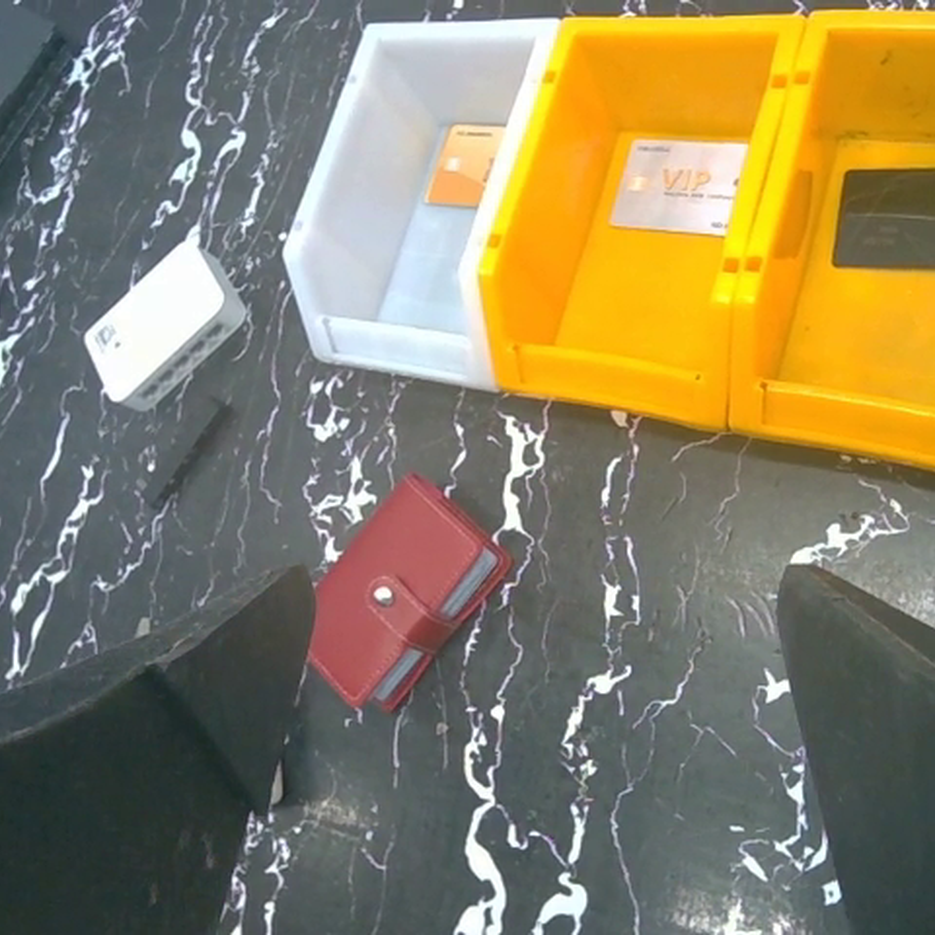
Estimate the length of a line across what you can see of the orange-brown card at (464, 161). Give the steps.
Physical span ≈ 5.2 cm
Endpoints: (450, 205), (477, 126)
Span in the image = √((477 - 450)² + (205 - 126)²) = 83 px
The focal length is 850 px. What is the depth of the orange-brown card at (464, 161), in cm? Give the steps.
Distance from the camera = focal length × physical span / span in the image = 850 × 5.2 / 83 = 53.3 cm
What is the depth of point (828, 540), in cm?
38.3
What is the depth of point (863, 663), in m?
0.108
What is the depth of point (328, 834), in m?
0.436
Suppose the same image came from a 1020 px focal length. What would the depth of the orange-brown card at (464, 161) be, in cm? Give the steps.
Distance from the camera = focal length × physical span / span in the image = 1020 × 5.2 / 83 = 63.9 cm
